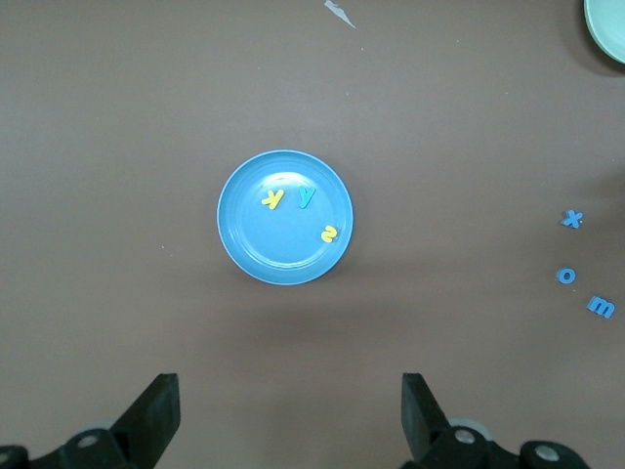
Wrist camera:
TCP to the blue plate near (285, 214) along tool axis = 410 millimeters
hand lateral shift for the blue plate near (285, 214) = 35 millimeters to the left
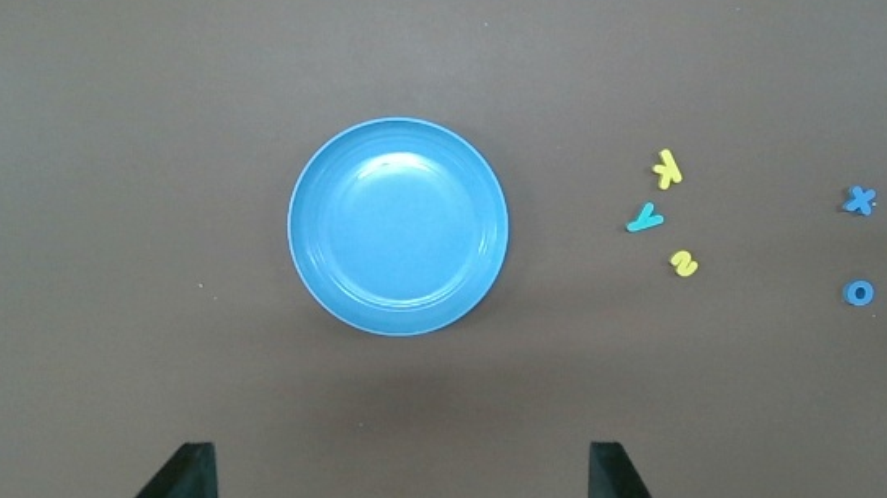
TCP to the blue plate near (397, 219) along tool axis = 425 millimeters
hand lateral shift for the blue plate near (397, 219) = 34 millimeters to the left
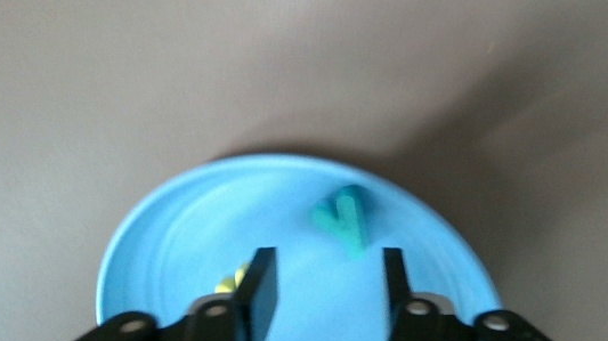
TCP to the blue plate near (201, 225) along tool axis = 52 millimeters
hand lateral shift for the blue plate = 66 millimeters to the left
